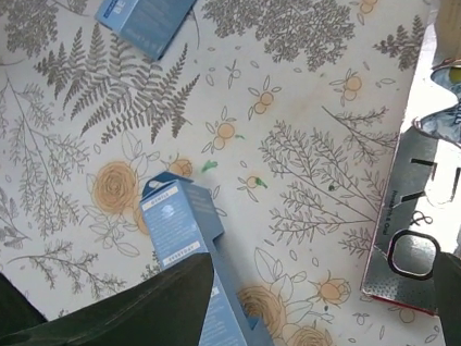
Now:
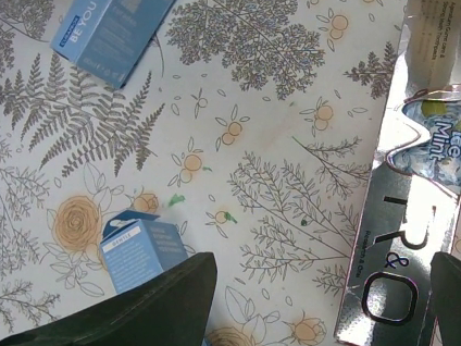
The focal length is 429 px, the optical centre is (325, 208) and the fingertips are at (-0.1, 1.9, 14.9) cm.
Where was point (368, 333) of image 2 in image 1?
[392, 287]
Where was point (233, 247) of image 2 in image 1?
[263, 211]
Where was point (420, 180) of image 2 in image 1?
[446, 143]
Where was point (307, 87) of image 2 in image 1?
[337, 59]
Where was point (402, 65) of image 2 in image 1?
[431, 34]
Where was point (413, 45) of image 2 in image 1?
[442, 14]
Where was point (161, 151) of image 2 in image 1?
[196, 120]
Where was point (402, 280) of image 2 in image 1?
[427, 237]
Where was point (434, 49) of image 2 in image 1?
out of view
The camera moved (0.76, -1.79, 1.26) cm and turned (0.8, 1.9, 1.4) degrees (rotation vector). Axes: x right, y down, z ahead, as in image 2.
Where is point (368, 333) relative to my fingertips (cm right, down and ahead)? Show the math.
Same point in image 1: (392, 287)
Lens distortion: small
Without the rotation = (392, 287) rotated by (-0.8, -1.9, -1.4) degrees = (380, 291)
Shift in y = 291 − 333 = -42 px
Pixels from centre = 291 − 208 = 83 px
Depth = (focal length × move down − pixels from centre × move ahead) ÷ shift = (429 × (-1.79) − 83 × 1.26) ÷ (-42) = (-767.91 − 104.58) ÷ (-42) = -872.49 ÷ (-42) = 20.8 cm
Right of the camera = (x − centre x) × depth ÷ focal length = (368 − 325) × 20.8 ÷ 429 = 2.1 cm
Down from the camera = (y − centre y) × depth ÷ focal length = (333 − 208) × 20.8 ÷ 429 = 6.1 cm
Offset = (right, down, depth) − fingertips = (2.1, 6.1, 20.8) − (-0.1, 1.9, 14.9) = (2.2, 4.2, 5.9) cm
Between the fingers? no
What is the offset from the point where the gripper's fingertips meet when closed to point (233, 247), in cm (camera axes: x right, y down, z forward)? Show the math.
Same point in image 1: (263, 211)
Lens distortion: small
Without the rotation = (263, 211) rotated by (-0.8, -1.9, -1.4) degrees = (249, 219)
Shift in y = 219 − 247 = -28 px
Pixels from centre = 219 − 208 = 11 px
Depth = (focal length × move down − pixels from centre × move ahead) ÷ shift = (429 × (-1.79) − 11 × 1.26) ÷ (-28) = (-767.91 − 13.86) ÷ (-28) = -781.77 ÷ (-28) = 27.9 cm
Right of the camera = (x − centre x) × depth ÷ focal length = (233 − 325) × 27.9 ÷ 429 = -6.0 cm
Down from the camera = (y − centre y) × depth ÷ focal length = (247 − 208) × 27.9 ÷ 429 = 2.5 cm
Offset = (right, down, depth) − fingertips = (-6.0, 2.5, 27.9) − (-0.1, 1.9, 14.9) = (-5.9, 0.6, 13.0) cm
Between the fingers? no
